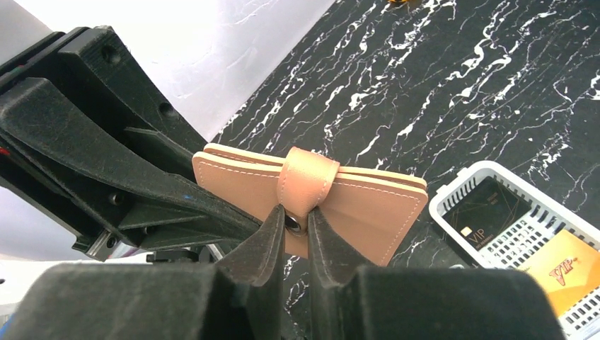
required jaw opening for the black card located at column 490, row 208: 8.3 cm
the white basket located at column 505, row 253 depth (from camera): 36.8 cm
